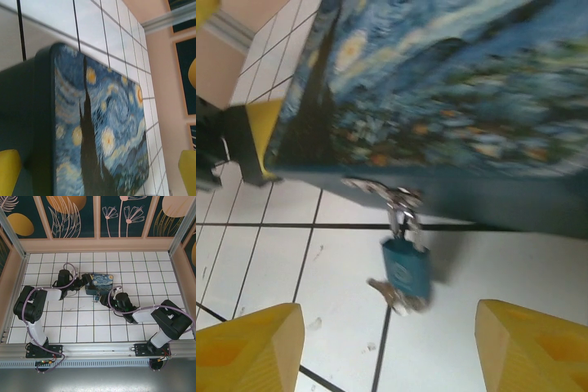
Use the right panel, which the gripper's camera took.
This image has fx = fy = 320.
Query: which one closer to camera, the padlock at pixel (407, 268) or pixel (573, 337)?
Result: pixel (573, 337)
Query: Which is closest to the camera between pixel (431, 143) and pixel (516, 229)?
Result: pixel (431, 143)
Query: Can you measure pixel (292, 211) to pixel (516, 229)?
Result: 0.210 m
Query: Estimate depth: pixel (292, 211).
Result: 0.295 m
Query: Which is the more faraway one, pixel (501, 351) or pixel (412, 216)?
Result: pixel (412, 216)
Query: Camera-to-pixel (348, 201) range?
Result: 0.240 m
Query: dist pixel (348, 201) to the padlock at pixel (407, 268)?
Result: 0.107 m
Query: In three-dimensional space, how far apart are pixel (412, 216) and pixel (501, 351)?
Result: 0.067 m
